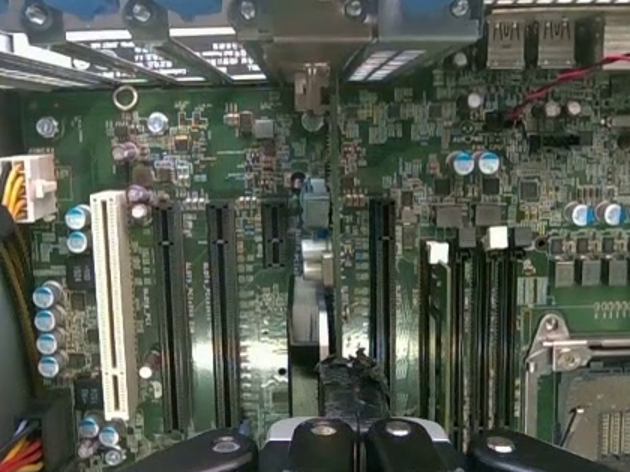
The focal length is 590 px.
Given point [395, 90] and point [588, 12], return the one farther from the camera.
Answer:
Point [395, 90].
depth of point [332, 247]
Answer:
163 mm.
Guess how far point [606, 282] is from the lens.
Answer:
I'd say 231 mm.
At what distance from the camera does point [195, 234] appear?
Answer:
Its depth is about 228 mm.
